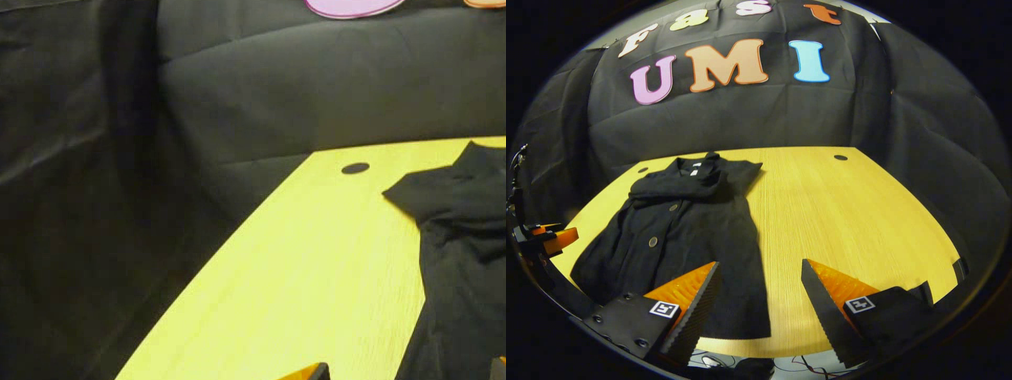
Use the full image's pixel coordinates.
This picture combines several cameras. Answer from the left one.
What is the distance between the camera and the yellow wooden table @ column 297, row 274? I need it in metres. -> 0.330 m
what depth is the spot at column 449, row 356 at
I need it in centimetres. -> 16.2 cm
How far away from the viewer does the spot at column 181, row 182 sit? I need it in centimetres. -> 91.3 cm
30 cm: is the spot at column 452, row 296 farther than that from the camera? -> no
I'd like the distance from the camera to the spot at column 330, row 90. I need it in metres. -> 0.702 m
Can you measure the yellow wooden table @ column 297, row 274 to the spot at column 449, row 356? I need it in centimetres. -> 18.6 cm
